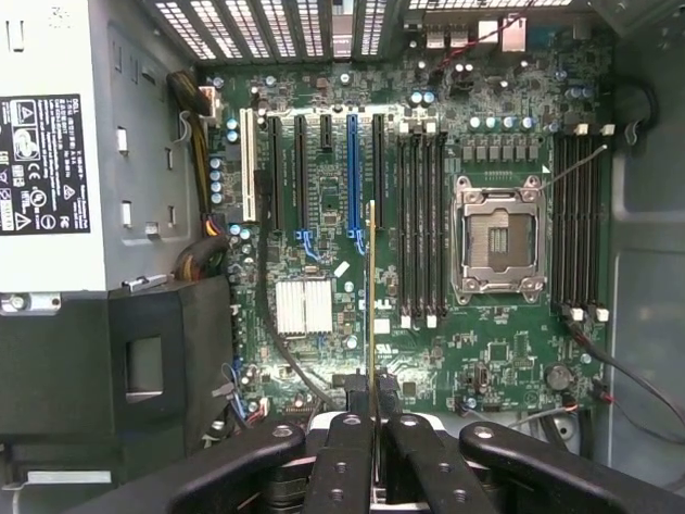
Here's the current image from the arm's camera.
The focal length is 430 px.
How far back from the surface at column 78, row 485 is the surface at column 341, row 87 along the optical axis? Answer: Roughly 117 millimetres.
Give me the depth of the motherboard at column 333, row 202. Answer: Roughly 345 millimetres.
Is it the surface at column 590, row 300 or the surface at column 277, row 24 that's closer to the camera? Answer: The surface at column 277, row 24.
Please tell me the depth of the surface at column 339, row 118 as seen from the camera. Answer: Roughly 340 millimetres.
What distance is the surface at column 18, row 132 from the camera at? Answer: Roughly 198 millimetres.
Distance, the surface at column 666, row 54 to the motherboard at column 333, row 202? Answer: Roughly 250 millimetres.
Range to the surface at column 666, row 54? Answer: Roughly 286 millimetres.
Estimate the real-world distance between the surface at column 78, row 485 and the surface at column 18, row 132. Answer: Roughly 181 millimetres.
